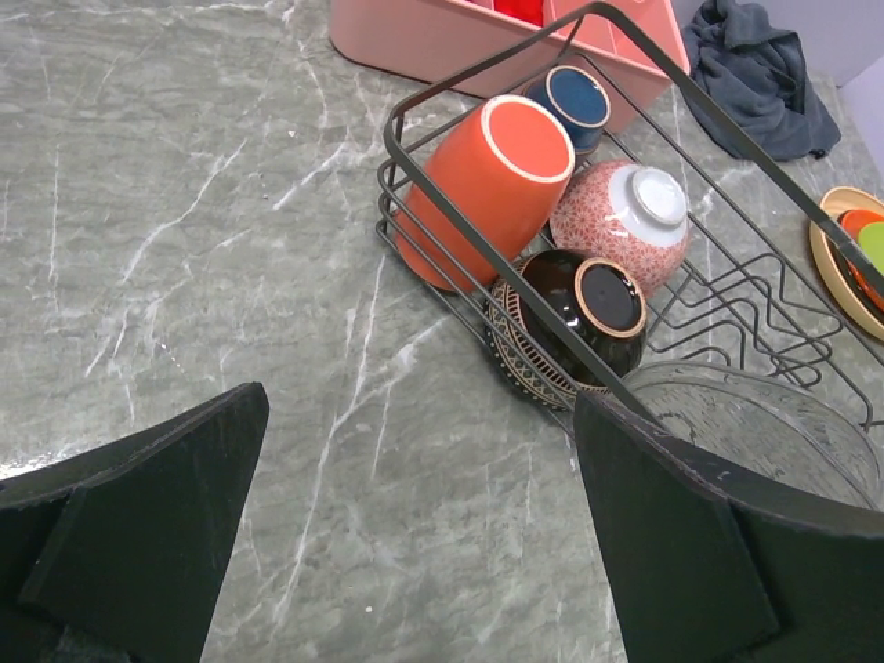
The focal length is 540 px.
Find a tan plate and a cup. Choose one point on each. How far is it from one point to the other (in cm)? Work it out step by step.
Tan plate: pixel (843, 199), depth: about 61.0 cm
Cup: pixel (569, 93), depth: about 35.1 cm
Difference in the image plane: about 37.5 cm
Depth difference = 61.0 - 35.1 = 25.9 cm
Distance = sqrt(difference in the image plane^2 + depth difference^2) = sqrt(37.5^2 + 25.9^2) = 45.6 cm
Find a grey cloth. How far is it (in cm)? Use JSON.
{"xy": [747, 62], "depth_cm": 59.6}
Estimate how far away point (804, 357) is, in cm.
51.3
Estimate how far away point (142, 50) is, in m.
0.365
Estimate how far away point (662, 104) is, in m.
0.582
